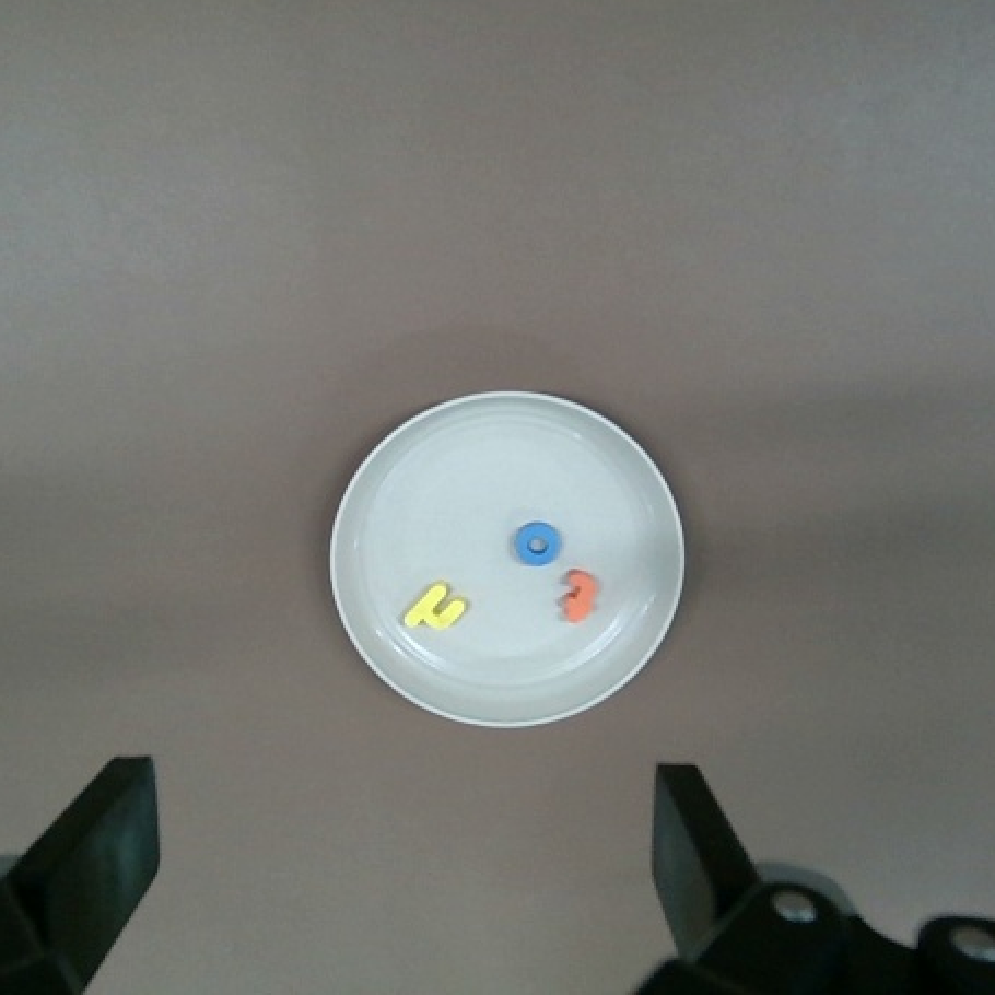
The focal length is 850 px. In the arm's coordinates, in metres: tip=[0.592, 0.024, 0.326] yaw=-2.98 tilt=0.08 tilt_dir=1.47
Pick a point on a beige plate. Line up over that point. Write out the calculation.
Beige plate: at (466, 490)
Where the gripper would land: (456, 466)
Offset right in the image ≈ 0.006 m
Offset up in the image ≈ -0.014 m
Image right, in the arm's axes = (cos(yaw), sin(yaw)) = (cos(-2.98), sin(-2.98)) = (-0.987, -0.161)
Image up, in the arm's axes = (-sin(yaw), cos(yaw)) = (0.161, -0.987)
Move = offset right × image right + offset up × image up = 0.006 × (-0.987, -0.161) + (-0.014) × (0.161, -0.987) = (-0.008, 0.013) m
Target = tip + move = (0.592, 0.024) + (-0.008, 0.013) = (0.584, 0.037) m
Distance to move = √((-0.008)² + 0.013²) = 0.015 m
Lined up already (within 0.02 m)? 0.015 < 0.02, so yes
